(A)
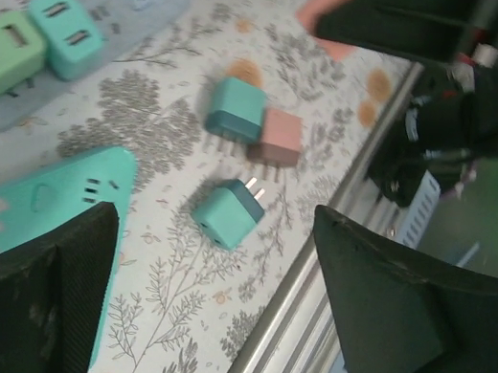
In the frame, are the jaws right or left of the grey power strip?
right

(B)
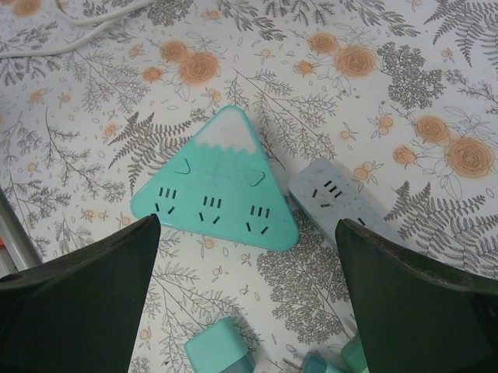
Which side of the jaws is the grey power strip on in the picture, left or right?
right

